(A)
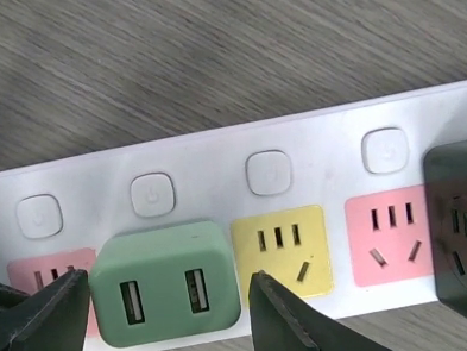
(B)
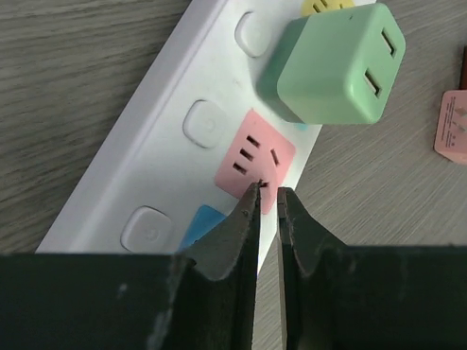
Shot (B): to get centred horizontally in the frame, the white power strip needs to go right.
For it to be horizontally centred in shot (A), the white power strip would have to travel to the left.
